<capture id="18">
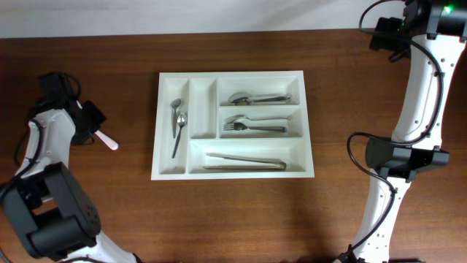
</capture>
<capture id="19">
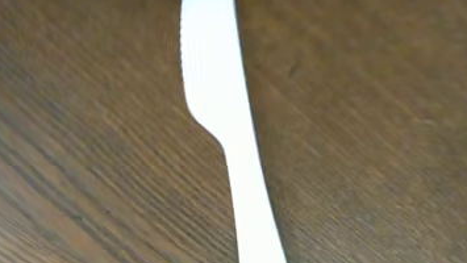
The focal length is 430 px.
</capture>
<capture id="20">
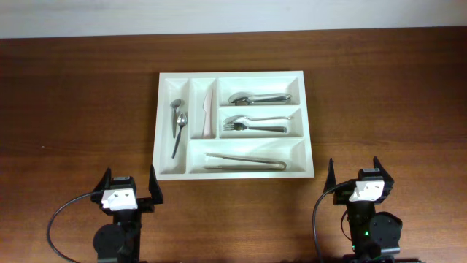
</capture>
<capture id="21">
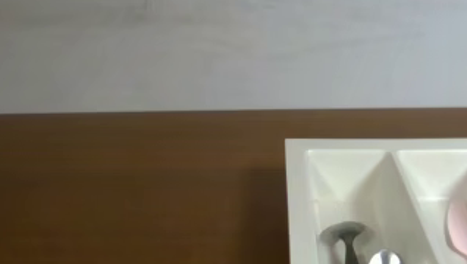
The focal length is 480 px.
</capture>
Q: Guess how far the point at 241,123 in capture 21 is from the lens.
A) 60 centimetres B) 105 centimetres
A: A) 60 centimetres
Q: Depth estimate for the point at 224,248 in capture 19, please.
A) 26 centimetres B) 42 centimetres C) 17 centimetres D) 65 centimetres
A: C) 17 centimetres
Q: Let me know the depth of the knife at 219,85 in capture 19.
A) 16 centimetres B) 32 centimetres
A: A) 16 centimetres
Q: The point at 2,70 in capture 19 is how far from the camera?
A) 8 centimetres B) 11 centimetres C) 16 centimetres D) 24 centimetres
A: C) 16 centimetres
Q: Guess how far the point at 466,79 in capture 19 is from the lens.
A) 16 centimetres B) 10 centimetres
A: A) 16 centimetres
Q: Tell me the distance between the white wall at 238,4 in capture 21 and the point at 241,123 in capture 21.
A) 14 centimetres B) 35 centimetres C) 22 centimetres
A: A) 14 centimetres
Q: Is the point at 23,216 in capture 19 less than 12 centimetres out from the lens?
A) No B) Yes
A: A) No
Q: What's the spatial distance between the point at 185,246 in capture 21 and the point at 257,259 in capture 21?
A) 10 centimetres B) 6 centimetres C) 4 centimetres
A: B) 6 centimetres
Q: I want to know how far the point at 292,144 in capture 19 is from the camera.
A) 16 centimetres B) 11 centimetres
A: A) 16 centimetres
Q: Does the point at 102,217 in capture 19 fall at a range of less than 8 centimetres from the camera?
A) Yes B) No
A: B) No
